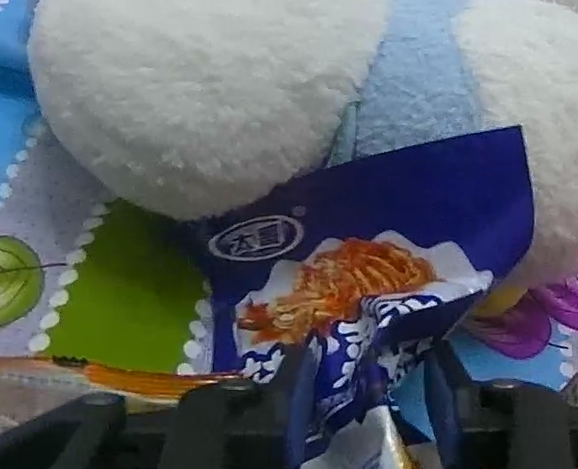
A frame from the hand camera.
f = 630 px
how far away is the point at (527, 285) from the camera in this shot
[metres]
Approx. 0.194 m.
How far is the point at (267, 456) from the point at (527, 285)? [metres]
Approx. 0.135 m.
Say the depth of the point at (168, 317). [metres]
Approx. 0.217 m.
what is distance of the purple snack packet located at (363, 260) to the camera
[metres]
Approx. 0.176 m.
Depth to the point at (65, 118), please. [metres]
Approx. 0.191 m.
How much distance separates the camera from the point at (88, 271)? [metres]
Approx. 0.221 m.
